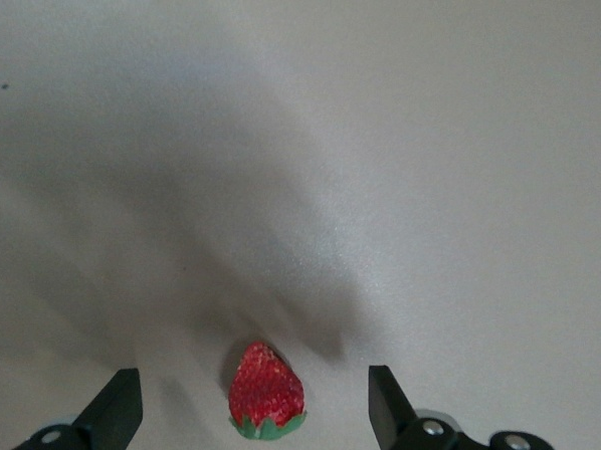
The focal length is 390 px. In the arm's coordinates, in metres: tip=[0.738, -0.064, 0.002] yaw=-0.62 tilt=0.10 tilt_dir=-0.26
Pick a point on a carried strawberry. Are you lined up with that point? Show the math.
Carried strawberry: pixel (266, 391)
Spot straight below the gripper: (256, 384)
Gap right in the image ≈ 0.003 m
Gap up in the image ≈ 0.004 m
Image right, in the arm's axes = (cos(yaw), sin(yaw)) = (cos(-0.62), sin(-0.62)) = (0.814, -0.581)
Image up, in the arm's axes = (-sin(yaw), cos(yaw)) = (0.581, 0.814)
Move = gap right × image right + gap up × image up = 0.003 × (0.814, -0.581) + 0.004 × (0.581, 0.814) = (0.005, 0.002) m
Target = tip + move = (0.738, -0.064) + (0.005, 0.002) = (0.743, -0.062) m
Length of the move = √(0.005² + 0.002²) = 0.005 m
Lined up (within 0.02 m)? 0.005 < 0.02, so yes
